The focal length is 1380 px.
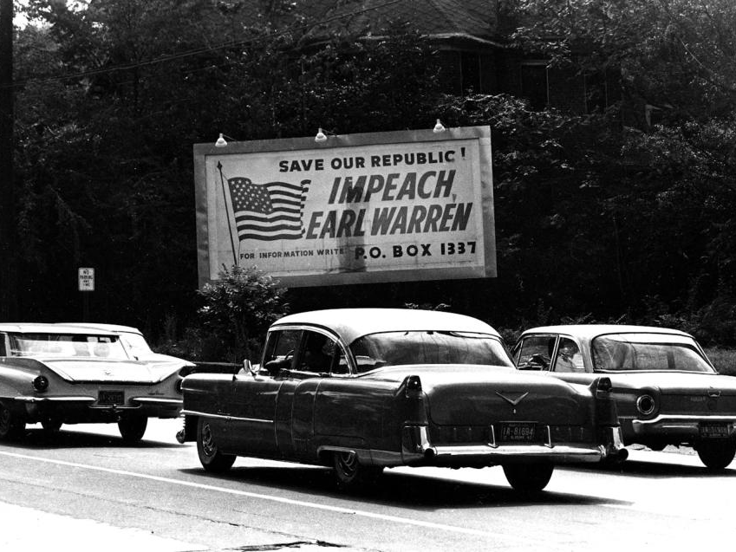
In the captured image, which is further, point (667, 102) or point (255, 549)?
point (667, 102)

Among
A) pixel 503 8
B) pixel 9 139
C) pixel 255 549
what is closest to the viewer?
pixel 255 549

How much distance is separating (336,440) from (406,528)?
198cm

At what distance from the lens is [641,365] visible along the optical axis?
15.2m

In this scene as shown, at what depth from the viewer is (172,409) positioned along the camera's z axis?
17.2m

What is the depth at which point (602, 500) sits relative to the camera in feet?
37.9

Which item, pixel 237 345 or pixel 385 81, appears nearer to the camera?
pixel 237 345

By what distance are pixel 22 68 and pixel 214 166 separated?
1247 cm

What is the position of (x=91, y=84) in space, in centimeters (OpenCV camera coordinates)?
(-865, -599, 4314)

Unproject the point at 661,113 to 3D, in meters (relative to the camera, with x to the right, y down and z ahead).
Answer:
(9.29, -5.17, 43.71)

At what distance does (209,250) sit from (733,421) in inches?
810

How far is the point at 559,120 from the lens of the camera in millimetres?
42680

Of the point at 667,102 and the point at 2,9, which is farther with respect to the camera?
the point at 667,102

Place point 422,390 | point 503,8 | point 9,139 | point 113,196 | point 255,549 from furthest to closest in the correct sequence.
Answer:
1. point 503,8
2. point 113,196
3. point 9,139
4. point 422,390
5. point 255,549

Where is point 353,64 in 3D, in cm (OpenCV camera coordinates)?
(-45, -651, 4244)

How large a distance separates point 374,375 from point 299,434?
38.5 inches

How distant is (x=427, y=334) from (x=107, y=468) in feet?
13.1

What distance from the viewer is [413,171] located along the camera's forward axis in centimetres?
3284

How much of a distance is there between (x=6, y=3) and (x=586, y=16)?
18.1 metres

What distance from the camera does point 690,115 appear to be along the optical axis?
36708 millimetres

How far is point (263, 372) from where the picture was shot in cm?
1275

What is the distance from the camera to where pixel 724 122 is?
32396 millimetres

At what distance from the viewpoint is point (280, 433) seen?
39.9 feet
